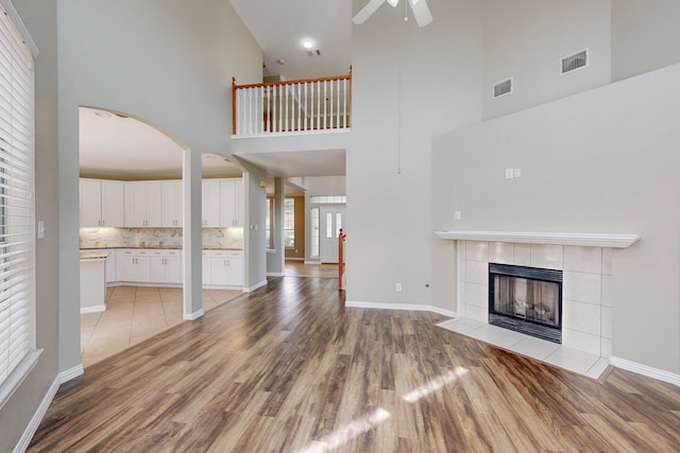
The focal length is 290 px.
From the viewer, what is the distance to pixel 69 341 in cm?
248

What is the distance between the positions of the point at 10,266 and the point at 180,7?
3809 mm

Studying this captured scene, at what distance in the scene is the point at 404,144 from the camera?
4.54m

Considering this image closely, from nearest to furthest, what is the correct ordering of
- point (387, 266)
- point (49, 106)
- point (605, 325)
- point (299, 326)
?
point (49, 106) < point (605, 325) < point (299, 326) < point (387, 266)

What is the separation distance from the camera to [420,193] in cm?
450

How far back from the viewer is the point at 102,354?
2.98 metres

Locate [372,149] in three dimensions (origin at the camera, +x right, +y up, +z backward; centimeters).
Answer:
(52, 123, -464)

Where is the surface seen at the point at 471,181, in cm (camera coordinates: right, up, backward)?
(179, 61, -398)

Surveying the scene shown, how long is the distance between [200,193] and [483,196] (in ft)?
13.0

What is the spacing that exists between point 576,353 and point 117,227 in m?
8.25

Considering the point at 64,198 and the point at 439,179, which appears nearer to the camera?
the point at 64,198

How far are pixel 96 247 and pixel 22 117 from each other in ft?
18.8

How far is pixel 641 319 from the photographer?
2.61 m

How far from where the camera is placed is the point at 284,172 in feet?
22.2

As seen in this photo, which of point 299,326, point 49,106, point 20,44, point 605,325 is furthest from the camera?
point 299,326

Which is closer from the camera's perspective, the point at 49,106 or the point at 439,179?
the point at 49,106

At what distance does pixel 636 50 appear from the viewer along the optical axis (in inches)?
120

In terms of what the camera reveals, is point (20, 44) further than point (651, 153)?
No

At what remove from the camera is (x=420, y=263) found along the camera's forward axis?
453 cm

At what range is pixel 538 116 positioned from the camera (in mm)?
3305

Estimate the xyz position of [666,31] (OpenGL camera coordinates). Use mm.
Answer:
(3242, 1940, -2896)

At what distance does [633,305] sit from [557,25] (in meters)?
3.34

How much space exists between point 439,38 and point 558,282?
12.5 feet
